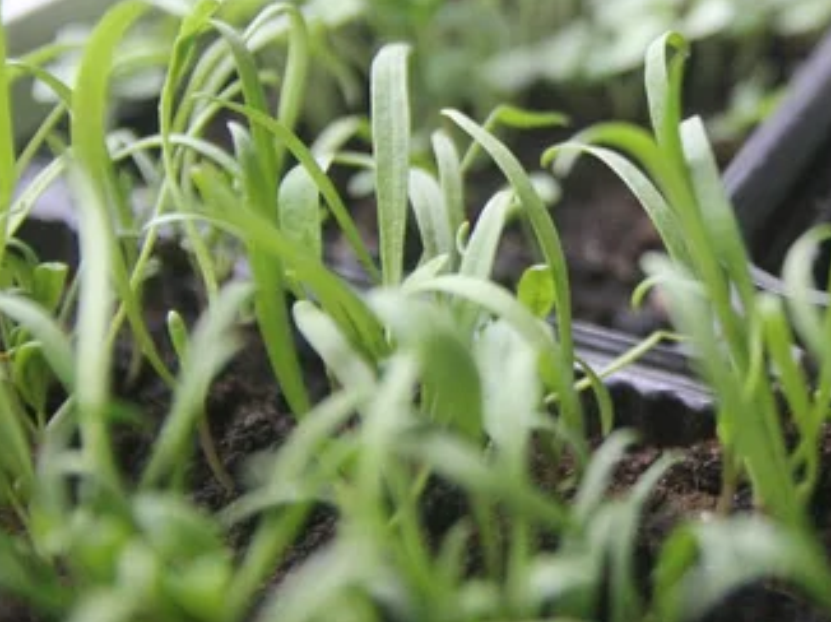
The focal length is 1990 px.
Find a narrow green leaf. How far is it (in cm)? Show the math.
Position in the image: (391, 156)
Endpoints: (391, 47), (393, 284)
Size in pixels = √((393 − 391)² + (284 − 47)²) = 237 px
Physical size ≈ 3.1 cm
Depth = focal length × physical size ÷ size in pixels = 1990 × 3.1 ÷ 237 = 26.0 cm
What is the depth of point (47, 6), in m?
0.334
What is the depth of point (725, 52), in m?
0.390
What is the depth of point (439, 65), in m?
0.343
